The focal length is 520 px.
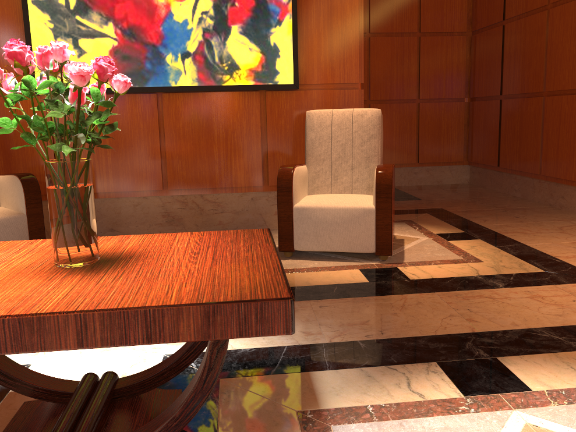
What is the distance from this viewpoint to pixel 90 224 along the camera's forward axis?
1.41m

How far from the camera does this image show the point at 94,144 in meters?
1.40

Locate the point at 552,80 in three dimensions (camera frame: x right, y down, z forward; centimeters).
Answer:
(246, -126, 474)

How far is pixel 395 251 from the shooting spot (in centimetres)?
349

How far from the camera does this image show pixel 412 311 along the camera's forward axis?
96.2 inches

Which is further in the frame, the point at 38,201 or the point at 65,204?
the point at 38,201

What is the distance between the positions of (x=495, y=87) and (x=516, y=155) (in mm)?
887

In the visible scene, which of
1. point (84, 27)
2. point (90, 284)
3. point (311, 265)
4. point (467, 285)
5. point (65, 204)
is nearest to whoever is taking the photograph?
point (90, 284)

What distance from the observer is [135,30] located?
3786 millimetres

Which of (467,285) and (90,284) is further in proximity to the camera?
(467,285)

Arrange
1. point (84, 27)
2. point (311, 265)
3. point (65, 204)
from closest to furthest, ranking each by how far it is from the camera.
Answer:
point (65, 204) → point (311, 265) → point (84, 27)

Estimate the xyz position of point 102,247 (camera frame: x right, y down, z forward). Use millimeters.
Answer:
(-578, 97, 1618)

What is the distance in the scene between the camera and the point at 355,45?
404 cm

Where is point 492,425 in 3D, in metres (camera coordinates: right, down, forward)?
(0.61, 0.62, 1.56)

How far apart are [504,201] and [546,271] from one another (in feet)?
8.04

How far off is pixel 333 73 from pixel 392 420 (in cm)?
302

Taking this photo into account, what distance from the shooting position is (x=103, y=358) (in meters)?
2.06

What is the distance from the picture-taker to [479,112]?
245 inches

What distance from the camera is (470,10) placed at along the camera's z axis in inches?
246

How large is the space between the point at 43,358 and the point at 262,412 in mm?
981

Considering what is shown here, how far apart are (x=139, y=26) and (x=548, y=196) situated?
13.2ft

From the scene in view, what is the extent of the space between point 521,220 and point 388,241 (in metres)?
1.78
